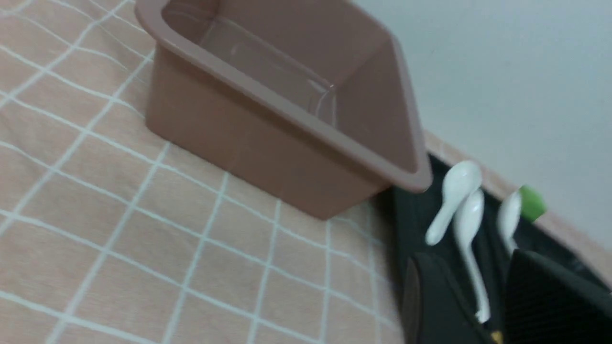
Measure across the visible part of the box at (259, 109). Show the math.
Actual size ≈ 22.0 cm
Opposite edges: (145, 109), (417, 109)
Apparent size = 417 - 145 = 272 px
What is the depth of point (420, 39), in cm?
55.5
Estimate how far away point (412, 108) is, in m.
0.37
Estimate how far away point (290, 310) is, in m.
0.28
